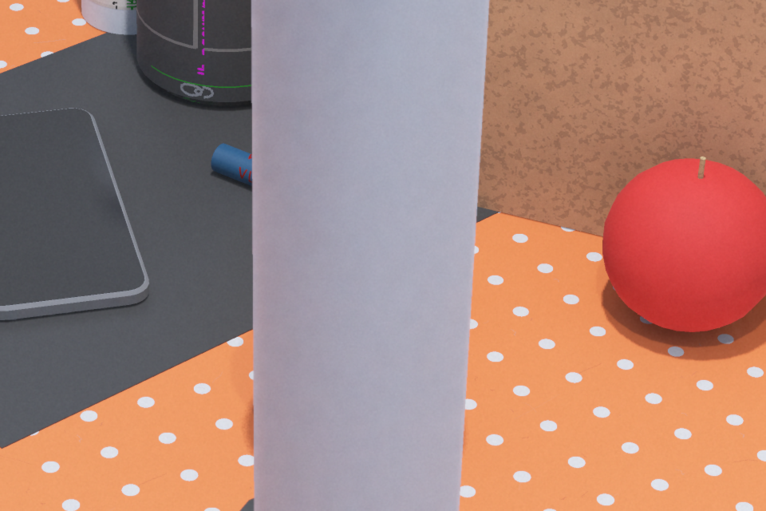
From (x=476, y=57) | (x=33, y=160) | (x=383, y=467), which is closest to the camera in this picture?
(x=476, y=57)

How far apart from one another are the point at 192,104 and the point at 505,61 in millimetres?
190

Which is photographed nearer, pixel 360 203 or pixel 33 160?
pixel 360 203

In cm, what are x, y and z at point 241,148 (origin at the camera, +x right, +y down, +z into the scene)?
(-7.0, -5.3, 131.2)

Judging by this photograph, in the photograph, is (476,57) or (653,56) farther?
(653,56)

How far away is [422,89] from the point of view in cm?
63.8

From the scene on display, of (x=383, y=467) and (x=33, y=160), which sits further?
(x=33, y=160)

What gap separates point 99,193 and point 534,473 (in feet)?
0.884

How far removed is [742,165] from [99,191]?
0.991 feet

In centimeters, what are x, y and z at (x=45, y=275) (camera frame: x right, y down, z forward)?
(-15.2, 0.9, 120.5)

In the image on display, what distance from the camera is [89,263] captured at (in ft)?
3.986

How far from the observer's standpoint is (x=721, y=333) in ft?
3.964

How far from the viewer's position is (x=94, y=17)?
1395 millimetres

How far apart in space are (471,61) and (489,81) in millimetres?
593

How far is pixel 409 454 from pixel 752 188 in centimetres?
50.5

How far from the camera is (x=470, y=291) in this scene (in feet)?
2.314

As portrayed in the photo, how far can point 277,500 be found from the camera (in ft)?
2.400

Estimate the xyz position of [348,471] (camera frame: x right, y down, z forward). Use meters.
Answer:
(-0.009, 0.058, 0.710)

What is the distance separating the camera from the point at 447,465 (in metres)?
0.727

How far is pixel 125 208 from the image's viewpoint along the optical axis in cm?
126.6

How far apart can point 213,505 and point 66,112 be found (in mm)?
293

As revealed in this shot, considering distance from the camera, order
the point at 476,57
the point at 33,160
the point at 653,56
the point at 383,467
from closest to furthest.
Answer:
the point at 476,57
the point at 383,467
the point at 653,56
the point at 33,160

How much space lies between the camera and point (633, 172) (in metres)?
1.239
